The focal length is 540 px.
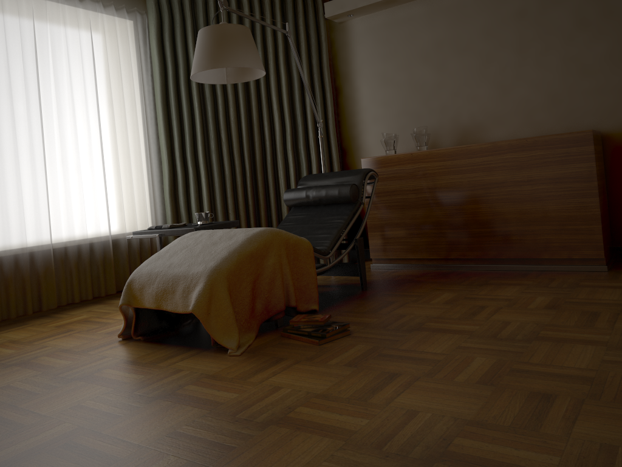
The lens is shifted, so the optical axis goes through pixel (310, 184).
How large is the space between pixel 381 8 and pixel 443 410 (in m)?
3.71

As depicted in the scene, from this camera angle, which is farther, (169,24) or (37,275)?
(169,24)

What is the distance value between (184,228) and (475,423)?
227cm

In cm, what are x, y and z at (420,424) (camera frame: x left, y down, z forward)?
(-31, 68, 152)

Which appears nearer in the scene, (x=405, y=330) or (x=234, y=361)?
(x=234, y=361)

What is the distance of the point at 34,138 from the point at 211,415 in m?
2.71

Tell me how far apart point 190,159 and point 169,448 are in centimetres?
316

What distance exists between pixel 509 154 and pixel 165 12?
2.96 m

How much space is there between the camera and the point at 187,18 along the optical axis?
14.8 ft

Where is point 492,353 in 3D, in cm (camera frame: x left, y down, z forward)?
(-70, 65, 206)

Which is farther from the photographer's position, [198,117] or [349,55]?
[349,55]

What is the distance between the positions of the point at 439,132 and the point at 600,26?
1.35 metres

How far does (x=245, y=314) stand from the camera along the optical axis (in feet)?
8.40

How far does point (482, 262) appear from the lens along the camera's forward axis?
12.6 feet

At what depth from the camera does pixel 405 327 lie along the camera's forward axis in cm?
254

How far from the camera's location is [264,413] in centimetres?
170

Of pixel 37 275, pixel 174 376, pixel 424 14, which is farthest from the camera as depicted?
pixel 424 14

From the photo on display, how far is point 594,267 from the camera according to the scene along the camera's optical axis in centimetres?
341

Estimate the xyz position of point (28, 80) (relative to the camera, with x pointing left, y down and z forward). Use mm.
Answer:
(1931, -714, 3664)

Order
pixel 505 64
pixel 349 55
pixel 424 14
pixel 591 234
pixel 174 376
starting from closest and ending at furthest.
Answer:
pixel 174 376
pixel 591 234
pixel 505 64
pixel 424 14
pixel 349 55

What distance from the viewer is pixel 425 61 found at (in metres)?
4.44

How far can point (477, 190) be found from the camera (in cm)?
380

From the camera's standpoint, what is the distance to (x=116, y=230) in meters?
4.17
